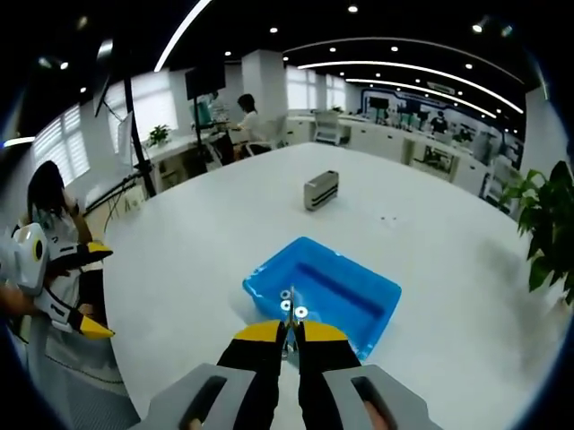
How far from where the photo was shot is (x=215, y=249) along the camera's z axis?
0.346m

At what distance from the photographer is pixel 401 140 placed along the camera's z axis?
187.5 cm

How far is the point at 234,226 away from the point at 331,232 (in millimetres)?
206

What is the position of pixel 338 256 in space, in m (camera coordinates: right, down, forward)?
(0.067, 0.036, 0.251)

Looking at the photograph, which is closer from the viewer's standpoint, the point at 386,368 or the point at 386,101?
the point at 386,368

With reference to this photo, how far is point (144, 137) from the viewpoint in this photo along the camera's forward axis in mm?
2666

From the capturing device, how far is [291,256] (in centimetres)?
27.8

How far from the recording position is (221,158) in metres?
2.117

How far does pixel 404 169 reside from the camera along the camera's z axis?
27.84 inches

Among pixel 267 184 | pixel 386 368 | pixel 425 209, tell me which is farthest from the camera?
pixel 267 184

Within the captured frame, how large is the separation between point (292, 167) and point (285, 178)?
0.108 meters

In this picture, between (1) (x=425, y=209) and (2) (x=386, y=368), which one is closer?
(2) (x=386, y=368)

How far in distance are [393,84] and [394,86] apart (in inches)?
3.41

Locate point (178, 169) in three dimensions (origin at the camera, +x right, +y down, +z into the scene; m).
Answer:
(-1.630, -0.894, 2.377)

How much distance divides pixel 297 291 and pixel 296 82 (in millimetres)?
5896

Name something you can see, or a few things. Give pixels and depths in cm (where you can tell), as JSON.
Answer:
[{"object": "tweezers", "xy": [289, 339]}, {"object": "blue container", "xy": [350, 301], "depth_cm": 24.7}, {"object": "potted plant", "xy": [547, 224]}]

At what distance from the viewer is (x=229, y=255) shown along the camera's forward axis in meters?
0.332

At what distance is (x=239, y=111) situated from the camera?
12.390ft
